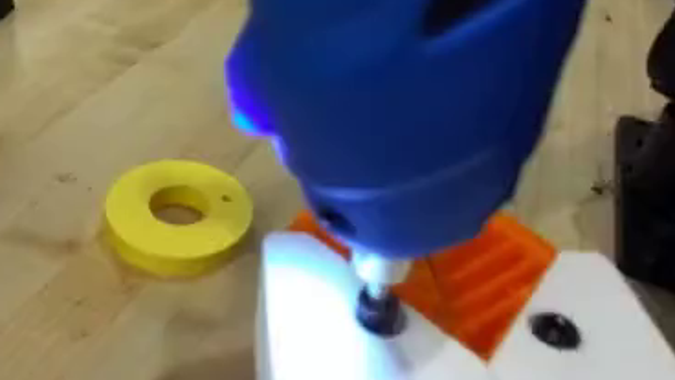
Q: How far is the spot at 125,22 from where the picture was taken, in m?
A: Approximately 0.598 m.
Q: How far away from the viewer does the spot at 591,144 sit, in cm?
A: The spot at 591,144 sits about 56.9 cm away.
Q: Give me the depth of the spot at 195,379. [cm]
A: Roughly 32.3 cm.
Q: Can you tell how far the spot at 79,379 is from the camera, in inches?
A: 12.2 in or so.
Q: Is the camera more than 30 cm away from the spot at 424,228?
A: nope
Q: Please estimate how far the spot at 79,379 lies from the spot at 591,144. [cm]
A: The distance is about 43.2 cm.
